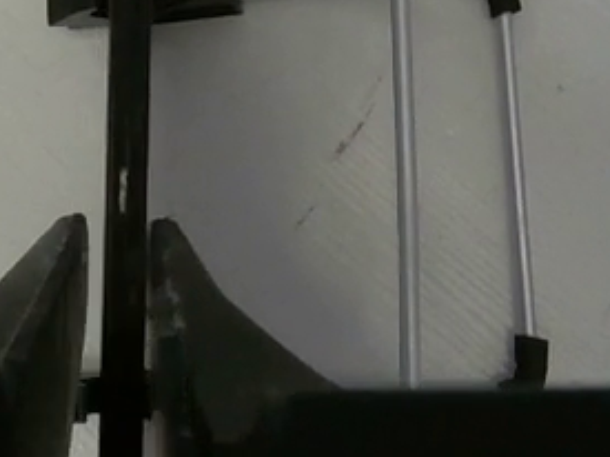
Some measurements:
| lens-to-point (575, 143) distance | 322 millimeters |
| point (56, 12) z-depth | 313 millimeters |
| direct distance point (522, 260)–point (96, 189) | 158 millimeters |
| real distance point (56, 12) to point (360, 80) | 117 millimeters |
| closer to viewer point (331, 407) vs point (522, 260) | Point (331, 407) |
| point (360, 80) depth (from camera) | 328 millimeters |
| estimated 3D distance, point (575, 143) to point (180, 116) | 142 millimeters |
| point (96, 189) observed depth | 334 millimeters |
